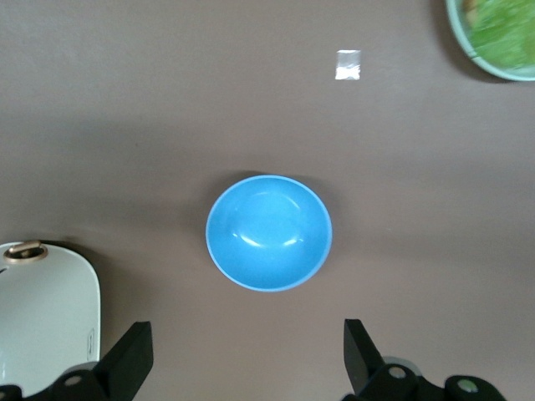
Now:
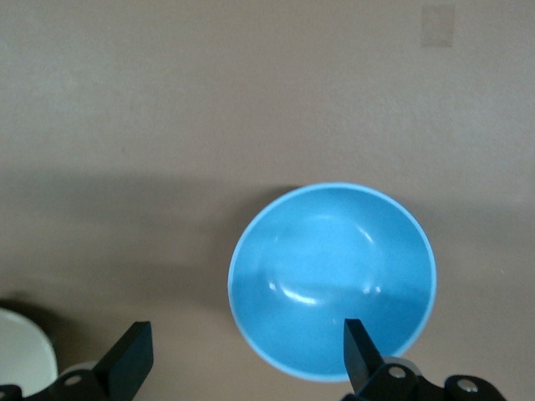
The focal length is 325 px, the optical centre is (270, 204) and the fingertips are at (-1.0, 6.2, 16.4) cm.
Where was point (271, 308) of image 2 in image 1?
[234, 248]
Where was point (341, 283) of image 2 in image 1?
[279, 234]
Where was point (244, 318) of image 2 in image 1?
[216, 255]
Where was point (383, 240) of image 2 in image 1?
[305, 208]
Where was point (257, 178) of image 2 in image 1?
[228, 164]
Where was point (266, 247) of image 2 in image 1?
[231, 210]
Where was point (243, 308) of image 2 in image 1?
[216, 248]
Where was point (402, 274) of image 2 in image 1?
[315, 230]
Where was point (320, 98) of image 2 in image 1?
[268, 114]
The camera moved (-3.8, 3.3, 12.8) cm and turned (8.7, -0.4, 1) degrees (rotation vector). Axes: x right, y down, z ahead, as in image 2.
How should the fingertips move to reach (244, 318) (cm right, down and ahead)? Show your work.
In image 1: (216, 255)
Lens distortion: small
Corrected for the turn = (216, 255) rotated by (-8.7, 0.4, -1) degrees = (218, 308)
Parallax in x = 218 - 244 = -26 px
Pixels from centre = 218 - 270 = -52 px
Depth = (focal length * move right - pixels from centre * move ahead) / parallax = (325 * (-3.8) - (-52) * 12.8) / (-26) = (-1235 - (-665.6)) / (-26) = -569.4 / (-26) = 21.9 cm
Right of the camera = (x - centre x) * depth / focal length = (244 - 270) * 21.9 / 325 = -1.8 cm
Down from the camera = (y - centre y) * depth / focal length = (318 - 204) * 21.9 / 325 = 7.7 cm
From the fingertips = (right, down, depth) - fingertips = (-1.8, 7.7, 21.9) - (-1.0, 6.2, 16.4) = (-0.8, 1.5, 5.5) cm
Between the fingers? no
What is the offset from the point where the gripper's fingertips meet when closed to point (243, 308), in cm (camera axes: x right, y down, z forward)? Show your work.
In image 1: (216, 248)
Lens distortion: small
Corrected for the turn = (216, 248) rotated by (-8.7, 0.4, -1) degrees = (218, 301)
Parallax in x = 218 - 243 = -25 px
Pixels from centre = 218 - 270 = -52 px
Depth = (focal length * move right - pixels from centre * move ahead) / parallax = (325 * (-3.8) - (-52) * 12.8) / (-25) = (-1235 - (-665.6)) / (-25) = -569.4 / (-25) = 22.8 cm
Right of the camera = (x - centre x) * depth / focal length = (243 - 270) * 22.8 / 325 = -1.9 cm
Down from the camera = (y - centre y) * depth / focal length = (308 - 204) * 22.8 / 325 = 7.3 cm
From the fingertips = (right, down, depth) - fingertips = (-1.9, 7.3, 22.8) - (-1.0, 6.2, 16.4) = (-0.9, 1.1, 6.4) cm
Between the fingers? no
